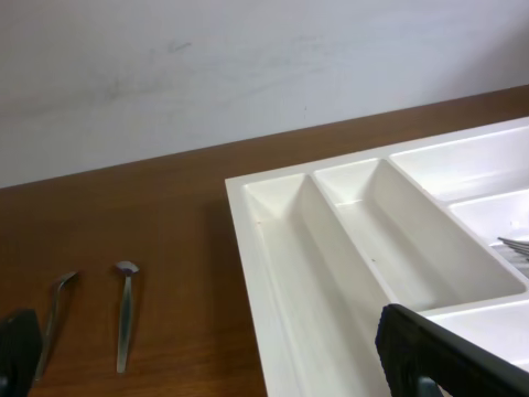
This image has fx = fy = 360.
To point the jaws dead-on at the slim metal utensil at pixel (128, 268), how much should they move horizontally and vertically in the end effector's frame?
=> 0.091 m left; 0.166 m down
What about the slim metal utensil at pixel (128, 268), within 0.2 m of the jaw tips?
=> No
